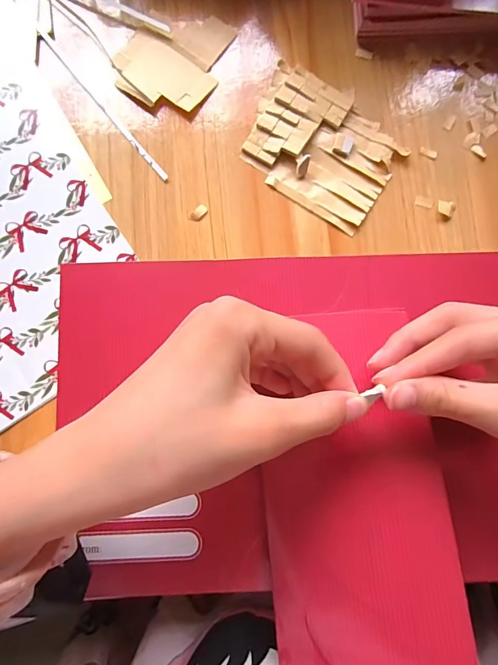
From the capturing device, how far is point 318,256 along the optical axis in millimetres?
213

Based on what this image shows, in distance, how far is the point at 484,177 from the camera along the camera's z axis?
0.719ft

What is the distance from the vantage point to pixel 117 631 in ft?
0.853

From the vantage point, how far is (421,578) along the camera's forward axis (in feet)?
0.564

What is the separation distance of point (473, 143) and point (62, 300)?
0.832ft

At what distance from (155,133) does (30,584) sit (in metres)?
0.222

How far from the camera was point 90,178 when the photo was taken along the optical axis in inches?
8.47

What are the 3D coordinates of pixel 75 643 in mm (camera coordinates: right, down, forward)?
(-110, 198, 239)

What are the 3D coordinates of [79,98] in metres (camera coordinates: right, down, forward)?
(-0.100, -0.138, 0.220)

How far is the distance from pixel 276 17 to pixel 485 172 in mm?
158

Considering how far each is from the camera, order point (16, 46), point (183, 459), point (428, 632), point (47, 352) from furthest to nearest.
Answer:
1. point (16, 46)
2. point (47, 352)
3. point (428, 632)
4. point (183, 459)

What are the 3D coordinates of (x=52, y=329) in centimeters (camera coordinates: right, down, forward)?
(-10.7, -0.2, 20.4)

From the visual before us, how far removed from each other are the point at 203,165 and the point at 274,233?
5.8 centimetres

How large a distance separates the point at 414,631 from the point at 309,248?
192 mm

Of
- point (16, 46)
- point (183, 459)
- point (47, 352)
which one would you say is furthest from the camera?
point (16, 46)

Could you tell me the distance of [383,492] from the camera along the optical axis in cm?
18.6

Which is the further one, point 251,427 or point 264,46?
point 264,46

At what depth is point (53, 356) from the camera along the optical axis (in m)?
0.202

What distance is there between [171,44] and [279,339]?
8.02 inches

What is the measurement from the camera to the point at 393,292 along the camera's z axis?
0.211 meters

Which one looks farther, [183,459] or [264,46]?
[264,46]

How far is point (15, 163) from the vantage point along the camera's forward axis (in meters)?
0.214
